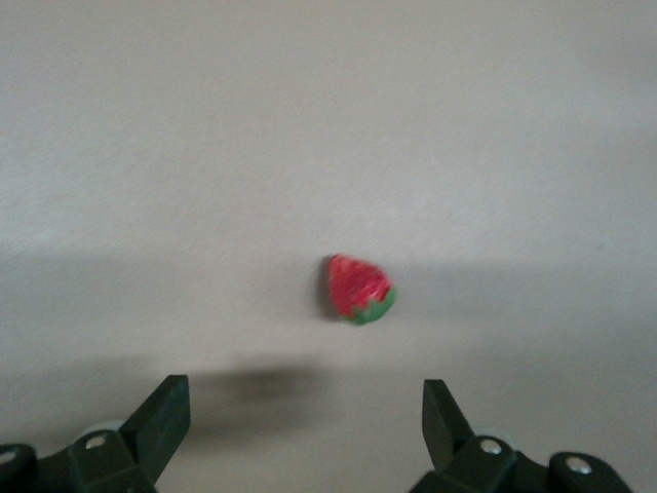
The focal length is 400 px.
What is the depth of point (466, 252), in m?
0.22
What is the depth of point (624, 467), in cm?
24.8
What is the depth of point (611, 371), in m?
0.25
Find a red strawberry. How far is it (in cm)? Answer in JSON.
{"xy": [361, 290], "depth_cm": 18.7}
